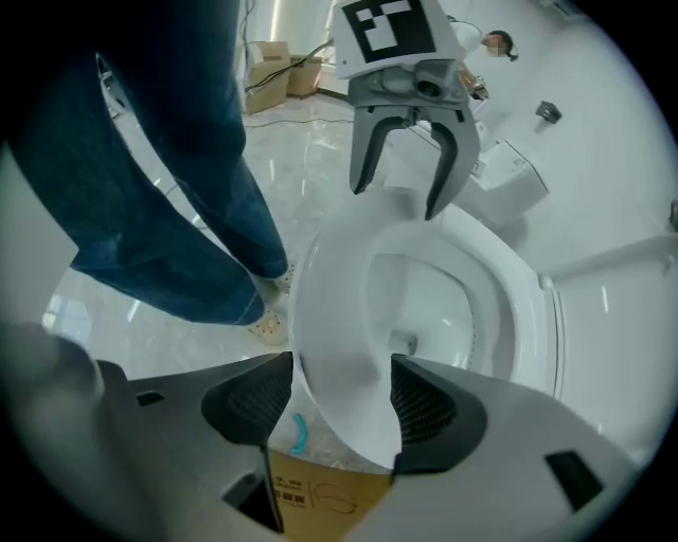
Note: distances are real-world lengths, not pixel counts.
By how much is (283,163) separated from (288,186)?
0.701 ft

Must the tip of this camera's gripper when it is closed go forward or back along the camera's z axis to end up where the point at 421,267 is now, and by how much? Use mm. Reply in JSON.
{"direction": "forward", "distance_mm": 174}

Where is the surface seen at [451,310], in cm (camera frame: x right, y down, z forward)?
(25.1, 8.5, 30.9)

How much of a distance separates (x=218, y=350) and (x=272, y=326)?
19.3 cm

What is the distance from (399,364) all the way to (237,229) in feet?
1.188

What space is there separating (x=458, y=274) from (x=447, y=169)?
215 millimetres

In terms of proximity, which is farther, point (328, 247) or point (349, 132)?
point (349, 132)

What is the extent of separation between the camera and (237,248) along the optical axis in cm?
34.8

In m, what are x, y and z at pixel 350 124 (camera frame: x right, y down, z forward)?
(0.103, -1.446, 1.223)

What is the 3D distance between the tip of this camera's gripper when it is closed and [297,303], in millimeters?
45

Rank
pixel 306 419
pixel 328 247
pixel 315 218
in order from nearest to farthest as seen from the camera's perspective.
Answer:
pixel 328 247 < pixel 306 419 < pixel 315 218

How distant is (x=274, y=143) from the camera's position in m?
0.836

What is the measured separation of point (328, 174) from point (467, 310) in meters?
0.908

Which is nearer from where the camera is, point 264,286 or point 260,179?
point 264,286

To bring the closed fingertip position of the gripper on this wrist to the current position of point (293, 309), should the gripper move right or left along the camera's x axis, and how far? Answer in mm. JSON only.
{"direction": "left", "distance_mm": 31}

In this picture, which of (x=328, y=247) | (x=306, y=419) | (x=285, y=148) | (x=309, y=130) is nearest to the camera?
(x=328, y=247)

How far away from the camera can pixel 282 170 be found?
0.748m

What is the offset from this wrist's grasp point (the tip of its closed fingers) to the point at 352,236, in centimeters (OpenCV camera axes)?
(2.0, -9.1, 5.9)

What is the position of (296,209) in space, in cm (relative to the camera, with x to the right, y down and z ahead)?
(-19.4, -28.4, 67.2)

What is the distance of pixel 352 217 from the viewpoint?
164 mm

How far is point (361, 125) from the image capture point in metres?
0.111

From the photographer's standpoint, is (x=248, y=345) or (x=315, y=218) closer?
(x=248, y=345)

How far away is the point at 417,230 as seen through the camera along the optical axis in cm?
20.4

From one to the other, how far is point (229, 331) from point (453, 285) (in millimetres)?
624

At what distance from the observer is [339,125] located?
1.160 meters

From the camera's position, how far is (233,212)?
263mm

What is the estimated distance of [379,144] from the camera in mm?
125
